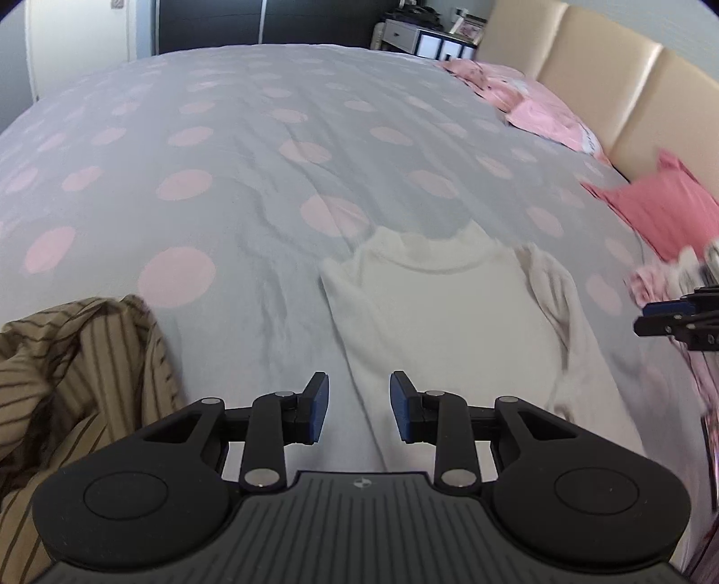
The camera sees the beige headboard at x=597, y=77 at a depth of 77.9 centimeters.
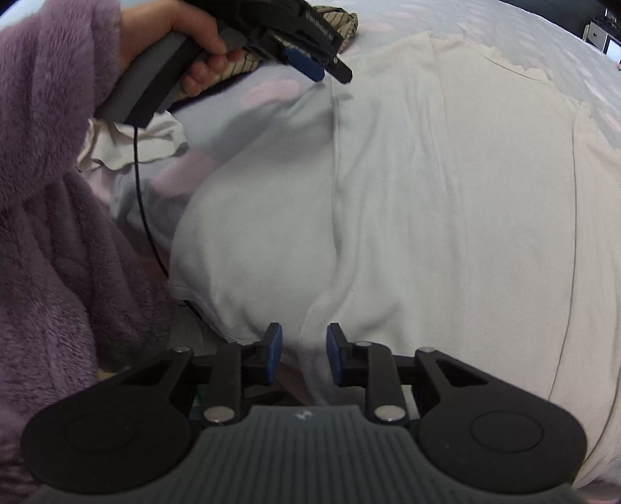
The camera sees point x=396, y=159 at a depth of 21.7 centimeters.
